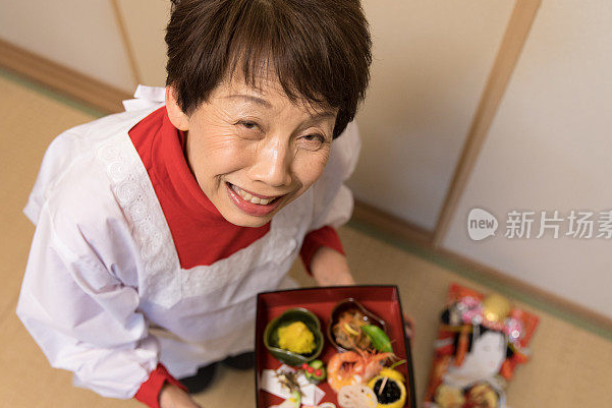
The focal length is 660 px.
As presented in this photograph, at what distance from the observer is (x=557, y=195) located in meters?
1.52

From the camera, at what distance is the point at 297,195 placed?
932 mm

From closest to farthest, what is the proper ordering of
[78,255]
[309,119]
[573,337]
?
1. [309,119]
2. [78,255]
3. [573,337]

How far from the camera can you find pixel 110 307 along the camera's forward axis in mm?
1015

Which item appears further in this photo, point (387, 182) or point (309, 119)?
point (387, 182)

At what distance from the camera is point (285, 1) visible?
0.71 meters

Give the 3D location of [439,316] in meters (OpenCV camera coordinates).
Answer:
(0.37, 0.32, 1.83)

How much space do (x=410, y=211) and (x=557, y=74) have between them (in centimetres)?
70

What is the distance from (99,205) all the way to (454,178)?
0.99 metres

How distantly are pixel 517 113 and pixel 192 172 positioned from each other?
750mm

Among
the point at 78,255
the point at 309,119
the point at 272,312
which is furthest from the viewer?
the point at 272,312

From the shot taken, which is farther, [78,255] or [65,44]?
[65,44]

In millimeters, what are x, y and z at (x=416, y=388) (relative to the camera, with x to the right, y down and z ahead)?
(293, 488, 1732)

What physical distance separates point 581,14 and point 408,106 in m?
0.45

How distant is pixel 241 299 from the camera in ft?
4.02

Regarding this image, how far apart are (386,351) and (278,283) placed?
30 cm

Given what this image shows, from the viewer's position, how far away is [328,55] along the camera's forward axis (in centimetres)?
73

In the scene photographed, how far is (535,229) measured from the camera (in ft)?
5.45

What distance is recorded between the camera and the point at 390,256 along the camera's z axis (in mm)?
1915

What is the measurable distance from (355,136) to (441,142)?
41cm

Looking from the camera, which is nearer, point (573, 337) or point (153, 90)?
point (153, 90)

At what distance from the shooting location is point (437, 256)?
1.92 metres

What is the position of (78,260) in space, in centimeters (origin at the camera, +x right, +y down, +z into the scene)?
(-32, 8, 92)
